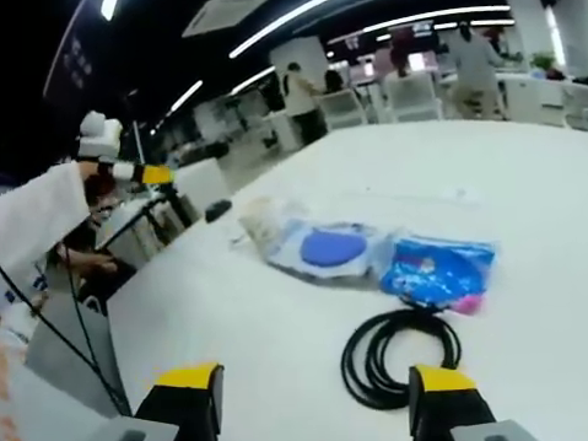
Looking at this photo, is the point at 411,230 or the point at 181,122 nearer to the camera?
the point at 411,230

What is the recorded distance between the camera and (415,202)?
0.430 m

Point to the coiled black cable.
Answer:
(400,356)

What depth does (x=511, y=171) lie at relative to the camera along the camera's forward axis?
1.276 feet

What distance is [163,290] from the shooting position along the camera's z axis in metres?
0.508

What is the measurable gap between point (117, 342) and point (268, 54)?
541.2 cm

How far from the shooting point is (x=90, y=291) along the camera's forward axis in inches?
46.35

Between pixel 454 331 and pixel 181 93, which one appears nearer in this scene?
pixel 454 331

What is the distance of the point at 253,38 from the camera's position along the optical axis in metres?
3.914

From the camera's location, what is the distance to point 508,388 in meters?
0.127

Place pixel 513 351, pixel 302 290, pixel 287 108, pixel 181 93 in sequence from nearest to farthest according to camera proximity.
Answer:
pixel 513 351 → pixel 302 290 → pixel 287 108 → pixel 181 93

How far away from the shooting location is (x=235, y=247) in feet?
1.778

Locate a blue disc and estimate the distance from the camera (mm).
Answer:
(328, 246), 395 mm

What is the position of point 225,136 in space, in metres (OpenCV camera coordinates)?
(-1.422, -1.733, 5.046)

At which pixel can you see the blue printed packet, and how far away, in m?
(438, 270), 0.269 m

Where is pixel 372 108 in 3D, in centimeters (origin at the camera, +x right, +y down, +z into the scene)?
(98.2, -146.1, 302.7)

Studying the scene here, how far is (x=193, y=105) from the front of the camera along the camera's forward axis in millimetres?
4695

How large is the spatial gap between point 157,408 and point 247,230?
398mm

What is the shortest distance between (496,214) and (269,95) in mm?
5225

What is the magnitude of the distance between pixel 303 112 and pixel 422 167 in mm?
3051
